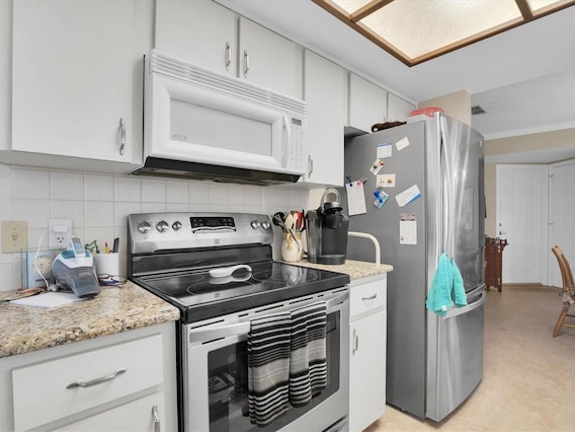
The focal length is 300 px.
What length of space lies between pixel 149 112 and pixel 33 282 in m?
0.79

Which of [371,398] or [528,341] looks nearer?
[371,398]

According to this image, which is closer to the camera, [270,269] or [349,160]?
[270,269]

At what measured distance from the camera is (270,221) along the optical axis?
194 centimetres

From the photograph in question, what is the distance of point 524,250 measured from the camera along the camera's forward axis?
5.20 m

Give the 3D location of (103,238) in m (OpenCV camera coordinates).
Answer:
(-0.82, 0.10, 1.39)

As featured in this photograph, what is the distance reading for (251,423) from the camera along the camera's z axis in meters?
1.12

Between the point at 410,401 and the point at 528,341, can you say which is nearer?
the point at 410,401

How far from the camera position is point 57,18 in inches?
40.7

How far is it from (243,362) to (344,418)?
2.45ft

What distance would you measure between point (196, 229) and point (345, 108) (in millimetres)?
1256

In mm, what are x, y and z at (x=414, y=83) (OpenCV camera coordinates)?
(1016, -1055, 2386)

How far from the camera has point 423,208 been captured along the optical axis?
68.9 inches

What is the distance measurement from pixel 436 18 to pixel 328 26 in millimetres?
611

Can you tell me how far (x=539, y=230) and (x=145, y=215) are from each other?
6266 mm

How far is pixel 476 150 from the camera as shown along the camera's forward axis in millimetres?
1989

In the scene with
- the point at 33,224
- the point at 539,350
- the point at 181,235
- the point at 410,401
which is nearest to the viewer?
the point at 33,224

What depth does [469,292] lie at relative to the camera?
191cm

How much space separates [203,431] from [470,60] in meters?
2.56

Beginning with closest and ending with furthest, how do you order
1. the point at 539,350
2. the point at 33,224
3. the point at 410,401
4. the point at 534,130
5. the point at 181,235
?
the point at 33,224
the point at 181,235
the point at 410,401
the point at 539,350
the point at 534,130

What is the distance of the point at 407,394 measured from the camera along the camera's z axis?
1.84 metres

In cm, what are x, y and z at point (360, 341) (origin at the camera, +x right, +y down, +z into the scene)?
(39, 66, 158)

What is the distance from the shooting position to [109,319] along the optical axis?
84 centimetres
